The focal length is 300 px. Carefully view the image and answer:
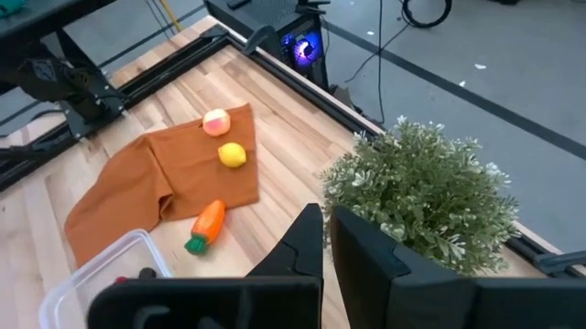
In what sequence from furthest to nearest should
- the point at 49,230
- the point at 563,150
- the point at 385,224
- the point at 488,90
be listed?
the point at 488,90 > the point at 563,150 > the point at 49,230 > the point at 385,224

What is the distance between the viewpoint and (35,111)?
86.52 inches

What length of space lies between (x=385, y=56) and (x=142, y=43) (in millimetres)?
1991

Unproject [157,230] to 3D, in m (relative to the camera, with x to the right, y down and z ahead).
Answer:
(-0.228, 0.109, 0.512)

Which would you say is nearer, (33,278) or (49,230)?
(33,278)

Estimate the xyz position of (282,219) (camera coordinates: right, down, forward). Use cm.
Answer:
(-1.3, 8.4, 47.9)

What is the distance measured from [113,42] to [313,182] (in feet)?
9.443

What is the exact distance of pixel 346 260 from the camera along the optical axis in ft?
0.270

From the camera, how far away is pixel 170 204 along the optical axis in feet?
1.732

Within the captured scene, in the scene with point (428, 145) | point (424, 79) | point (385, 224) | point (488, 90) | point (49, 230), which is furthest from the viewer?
point (424, 79)

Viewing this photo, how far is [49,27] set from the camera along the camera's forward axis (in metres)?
0.796

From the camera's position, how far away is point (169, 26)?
2.591 metres

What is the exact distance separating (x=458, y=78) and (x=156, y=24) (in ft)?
8.178

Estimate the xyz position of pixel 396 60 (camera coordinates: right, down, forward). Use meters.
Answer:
(0.635, -0.644, 1.792)

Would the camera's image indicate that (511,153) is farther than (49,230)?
Yes

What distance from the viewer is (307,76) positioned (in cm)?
131.7

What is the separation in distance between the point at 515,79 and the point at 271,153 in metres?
1.624

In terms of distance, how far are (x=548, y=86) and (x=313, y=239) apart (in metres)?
1.960

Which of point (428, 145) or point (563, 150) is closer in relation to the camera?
point (428, 145)

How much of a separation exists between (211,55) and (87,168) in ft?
1.286

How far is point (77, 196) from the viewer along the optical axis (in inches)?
23.15

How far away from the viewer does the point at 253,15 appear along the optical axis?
45.37 inches

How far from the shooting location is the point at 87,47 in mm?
2651
